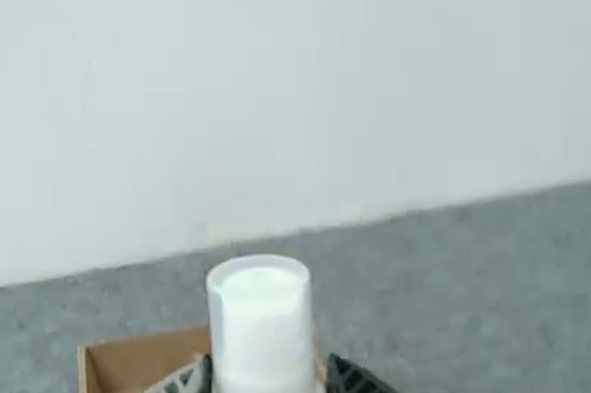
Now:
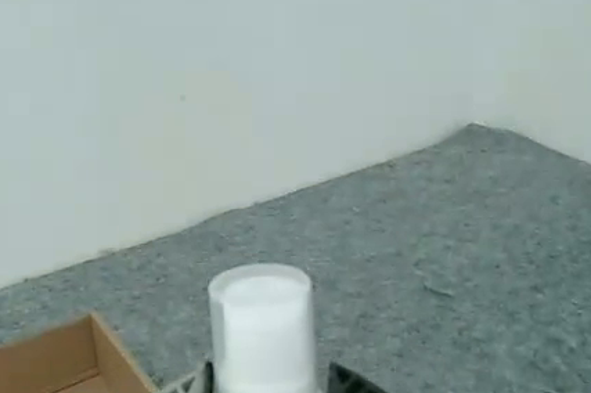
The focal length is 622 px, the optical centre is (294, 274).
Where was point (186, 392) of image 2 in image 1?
on the gripper
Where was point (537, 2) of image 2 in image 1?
out of view
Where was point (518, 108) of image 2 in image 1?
out of view
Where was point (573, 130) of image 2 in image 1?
out of view
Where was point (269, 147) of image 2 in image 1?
[475, 150]
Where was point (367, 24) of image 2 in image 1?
out of view
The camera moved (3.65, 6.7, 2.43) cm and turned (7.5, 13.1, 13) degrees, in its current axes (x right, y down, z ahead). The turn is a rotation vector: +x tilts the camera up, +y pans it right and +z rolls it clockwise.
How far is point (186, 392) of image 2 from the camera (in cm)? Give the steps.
Same point in image 1: it moves with the camera, so can't triangulate
Estimated depth ≈ 11.7 cm
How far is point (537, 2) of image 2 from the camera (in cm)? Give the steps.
Same point in image 1: out of view, so can't triangulate
Estimated depth ≈ 68.6 cm
